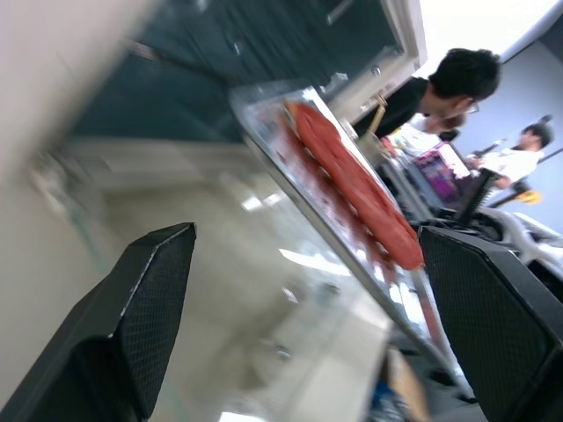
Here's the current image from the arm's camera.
Q: From this vantage point, how far off is the spot at pixel (491, 375)?
A. 14 cm
B. 7 cm
C. 28 cm
A: B. 7 cm
Q: distance camera the spot at pixel (478, 303)
A. 7 cm
B. 4 cm
A: A. 7 cm
Q: Find the depth of the spot at pixel (496, 256).
A. 5 cm
B. 7 cm
A: B. 7 cm
Q: Distance from camera to the spot at pixel (405, 249): does it exceed 28 cm?
A. No
B. Yes
A: A. No
Q: Could you figure out which of the spot at pixel (508, 323) and the spot at pixel (316, 163) is farther away?
A. the spot at pixel (316, 163)
B. the spot at pixel (508, 323)
A: A. the spot at pixel (316, 163)
Q: Please tell me the depth of the spot at pixel (166, 280) as seen from the camera.
A. 3 cm
B. 2 cm
C. 5 cm
D. 8 cm
A: D. 8 cm
